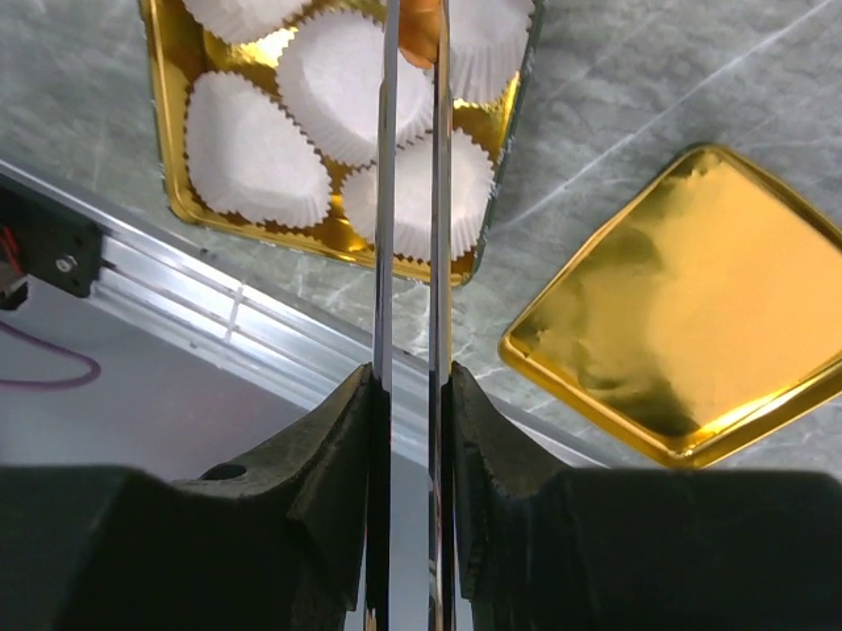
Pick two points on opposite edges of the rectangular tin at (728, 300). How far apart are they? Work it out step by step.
True size ≈ 18.3 cm
Edge pixels: (608, 431), (812, 209)
Size in the image = √((812 - 608)² + (431 - 209)²) = 301 px
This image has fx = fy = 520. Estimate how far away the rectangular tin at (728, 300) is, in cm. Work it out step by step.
Depth = focal length · true size / size in the image = 520 · 18.3 / 301 = 31.6 cm
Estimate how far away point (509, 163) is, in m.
0.28
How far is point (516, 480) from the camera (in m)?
0.07
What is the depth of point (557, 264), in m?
0.31
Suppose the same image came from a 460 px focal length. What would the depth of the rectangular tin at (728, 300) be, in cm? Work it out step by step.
Depth = focal length · true size / size in the image = 460 · 18.3 / 301 = 28.0 cm
